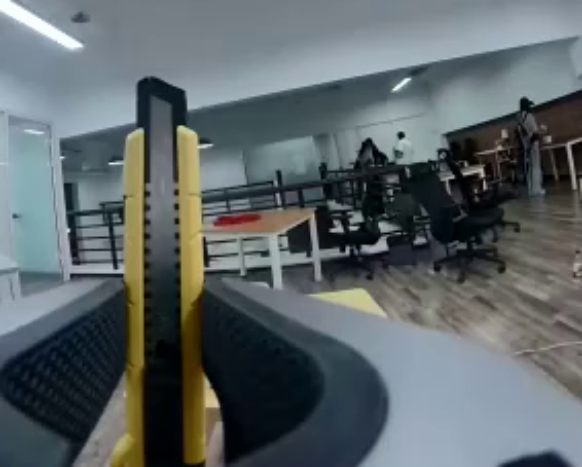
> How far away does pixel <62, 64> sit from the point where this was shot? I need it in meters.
3.157 m
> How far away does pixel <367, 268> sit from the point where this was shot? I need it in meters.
3.341 m
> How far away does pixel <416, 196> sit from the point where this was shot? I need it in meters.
3.090 m
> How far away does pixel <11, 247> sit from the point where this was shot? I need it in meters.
2.615 m
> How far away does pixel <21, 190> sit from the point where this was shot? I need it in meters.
3.171 m
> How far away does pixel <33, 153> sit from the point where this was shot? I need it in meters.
3.140 m
